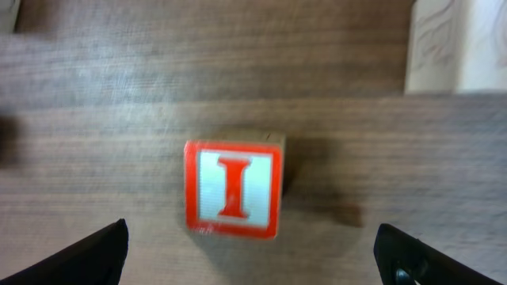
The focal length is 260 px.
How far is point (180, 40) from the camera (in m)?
0.101
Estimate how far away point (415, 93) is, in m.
0.092
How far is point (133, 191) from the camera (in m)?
0.116
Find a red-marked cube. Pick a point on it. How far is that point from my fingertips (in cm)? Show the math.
Where the fingertips would meet: pixel (250, 236), depth ~ 9.5 cm
Red-marked cube: pixel (233, 161), depth ~ 7.5 cm
Ahead = object depth - fingertip depth = 7.5 - 9.5 = -2.0 cm
Right of the fingertips ~ -0.5 cm
Down from the fingertips ~ -2.9 cm
Straight-line distance = sqrt(ahead**2 + right**2 + down**2) = sqrt((-2.0)**2 + (-0.5)**2 + (-2.9)**2) = 3.6 cm
